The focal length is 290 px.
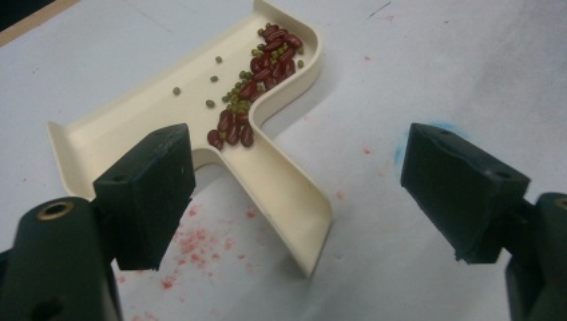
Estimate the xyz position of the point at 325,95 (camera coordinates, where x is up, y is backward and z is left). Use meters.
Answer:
(0.040, -0.180, -0.026)

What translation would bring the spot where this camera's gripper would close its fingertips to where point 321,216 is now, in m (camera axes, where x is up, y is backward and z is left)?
(-0.031, -0.033, -0.014)

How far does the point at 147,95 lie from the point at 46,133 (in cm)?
8.2

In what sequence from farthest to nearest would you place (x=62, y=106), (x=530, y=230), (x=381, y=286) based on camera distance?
(x=62, y=106) → (x=381, y=286) → (x=530, y=230)

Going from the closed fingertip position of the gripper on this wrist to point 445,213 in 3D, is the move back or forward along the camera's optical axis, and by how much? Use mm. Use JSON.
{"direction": "back", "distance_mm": 26}

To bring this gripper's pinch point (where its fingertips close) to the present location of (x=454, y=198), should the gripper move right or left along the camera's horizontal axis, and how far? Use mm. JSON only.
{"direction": "right", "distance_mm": 42}

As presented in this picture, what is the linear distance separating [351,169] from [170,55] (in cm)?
17.5

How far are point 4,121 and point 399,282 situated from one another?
303 millimetres

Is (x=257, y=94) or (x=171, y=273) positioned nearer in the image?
(x=171, y=273)

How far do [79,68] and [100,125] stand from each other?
0.09 meters

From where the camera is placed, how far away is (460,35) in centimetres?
18.5

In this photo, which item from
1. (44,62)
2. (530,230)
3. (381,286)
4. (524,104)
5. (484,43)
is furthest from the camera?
(44,62)

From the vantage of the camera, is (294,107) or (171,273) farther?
(294,107)

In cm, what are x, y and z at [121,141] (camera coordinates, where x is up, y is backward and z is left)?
(1.3, -19.2, 10.8)

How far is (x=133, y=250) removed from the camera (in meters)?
0.07

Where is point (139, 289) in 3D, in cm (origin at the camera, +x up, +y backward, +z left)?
(-6.2, -13.9, 7.0)

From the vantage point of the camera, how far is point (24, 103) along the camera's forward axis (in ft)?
0.78

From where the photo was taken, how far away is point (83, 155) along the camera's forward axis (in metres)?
0.19

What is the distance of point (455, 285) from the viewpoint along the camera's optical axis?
11.6cm

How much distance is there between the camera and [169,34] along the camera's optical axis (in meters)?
0.25

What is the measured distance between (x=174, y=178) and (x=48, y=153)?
17.1 cm

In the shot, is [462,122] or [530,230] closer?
[530,230]

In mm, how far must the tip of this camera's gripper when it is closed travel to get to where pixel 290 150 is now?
57

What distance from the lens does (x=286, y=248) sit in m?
0.14

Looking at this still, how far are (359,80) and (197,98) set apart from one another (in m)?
0.11

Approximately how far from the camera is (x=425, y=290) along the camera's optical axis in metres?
0.12

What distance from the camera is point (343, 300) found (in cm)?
12.1
